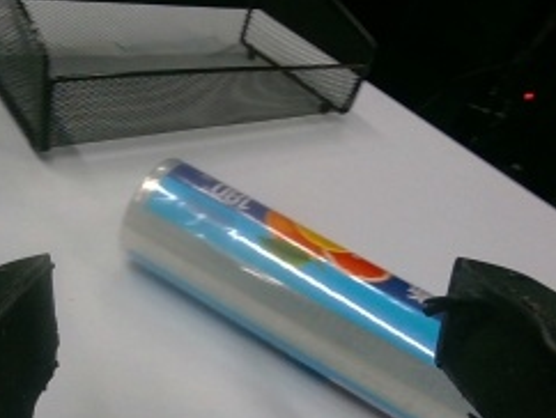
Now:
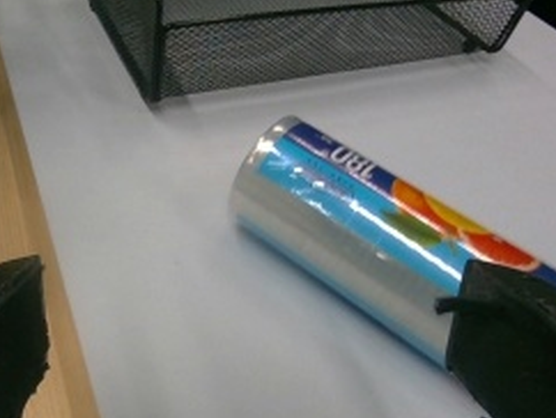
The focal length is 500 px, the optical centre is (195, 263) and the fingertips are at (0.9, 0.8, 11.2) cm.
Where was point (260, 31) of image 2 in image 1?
[142, 87]
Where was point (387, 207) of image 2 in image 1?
[262, 234]
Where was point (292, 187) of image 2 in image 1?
[178, 220]
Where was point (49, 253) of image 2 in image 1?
out of view
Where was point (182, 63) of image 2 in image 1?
[69, 114]
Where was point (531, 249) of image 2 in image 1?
[383, 264]
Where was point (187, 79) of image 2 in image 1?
[74, 129]
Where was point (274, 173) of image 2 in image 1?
[161, 208]
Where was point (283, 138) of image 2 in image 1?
[167, 177]
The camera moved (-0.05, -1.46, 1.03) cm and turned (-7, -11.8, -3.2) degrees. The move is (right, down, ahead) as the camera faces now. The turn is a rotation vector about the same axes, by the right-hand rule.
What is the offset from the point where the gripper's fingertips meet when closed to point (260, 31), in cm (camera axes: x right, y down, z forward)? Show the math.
Match in image 1: (142, 87)
Lens distortion: small, but there's too little parallax to triangulate reliably
Depth by eye ≈ 31.7 cm
Right of the camera = (x - centre x) · depth / focal length = (260 - 195) · 31.7 / 500 = 4.1 cm
Down from the camera = (y - centre y) · depth / focal length = (31 - 263) · 31.7 / 500 = -14.7 cm
Offset = (right, down, depth) - fingertips = (4.1, -14.7, 31.7) - (0.9, 0.8, 11.2) = (3.2, -15.5, 20.5) cm
Between the fingers? no
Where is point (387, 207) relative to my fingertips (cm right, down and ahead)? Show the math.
Match in image 1: (262, 234)
Lens distortion: small
Corrected for the turn = (262, 234) rotated by (7, 11.8, 3.2) degrees = (377, 176)
Shift in y = 176 - 207 = -31 px
Pixels from centre = 176 - 263 = -87 px
Depth = (focal length · move down - pixels from centre · move ahead) / shift = (500 · (-1.46) - (-87) · 1.03) / (-31) = (-730 - (-89.61)) / (-31) = -640.39 / (-31) = 20.7 cm
Right of the camera = (x - centre x) · depth / focal length = (387 - 195) · 20.7 / 500 = 7.9 cm
Down from the camera = (y - centre y) · depth / focal length = (207 - 263) · 20.7 / 500 = -2.3 cm
Offset = (right, down, depth) - fingertips = (7.9, -2.3, 20.7) - (0.9, 0.8, 11.2) = (7.0, -3.1, 9.5) cm
Between the fingers? no
